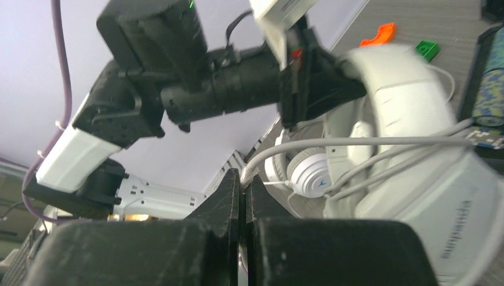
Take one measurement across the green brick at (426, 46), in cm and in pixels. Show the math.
Actual span: about 3.9 cm
Edge pixels: (420, 41), (435, 55)
Span in pixels = sqrt((435 - 420)^2 + (55 - 41)^2) = 21 px
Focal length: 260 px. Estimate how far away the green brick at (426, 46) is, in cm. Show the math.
Depth = focal length * actual span / span in pixels = 260 * 3.9 / 21 = 48.3 cm
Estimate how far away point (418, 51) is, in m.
0.48
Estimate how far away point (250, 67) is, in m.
0.23
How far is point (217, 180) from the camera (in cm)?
84.8
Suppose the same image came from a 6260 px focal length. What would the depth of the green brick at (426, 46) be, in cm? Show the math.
Depth = focal length * actual span / span in pixels = 6260 * 3.9 / 21 = 1162.6 cm
